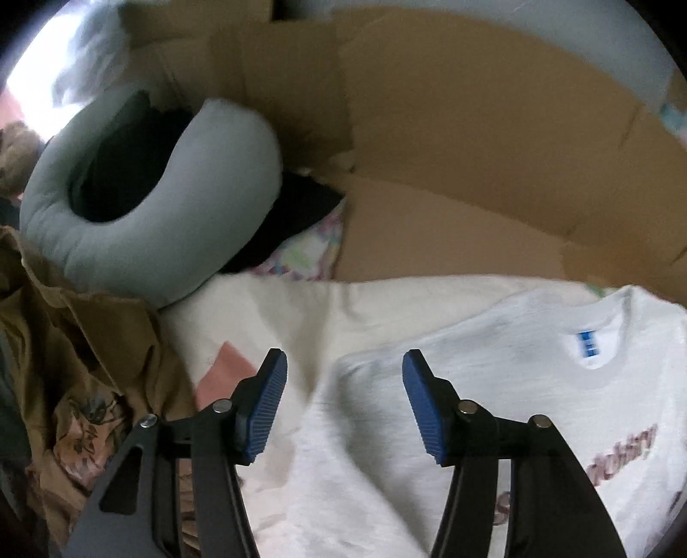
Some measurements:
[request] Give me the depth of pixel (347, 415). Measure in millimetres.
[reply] 214 mm.
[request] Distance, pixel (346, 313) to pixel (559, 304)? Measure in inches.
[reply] 9.5 in.
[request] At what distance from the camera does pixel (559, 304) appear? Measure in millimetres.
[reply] 225 mm.
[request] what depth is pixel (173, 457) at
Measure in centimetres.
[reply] 6.0 cm.
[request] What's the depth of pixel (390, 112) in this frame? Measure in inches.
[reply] 10.1 in.
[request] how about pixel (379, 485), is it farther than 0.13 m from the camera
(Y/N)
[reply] Y.
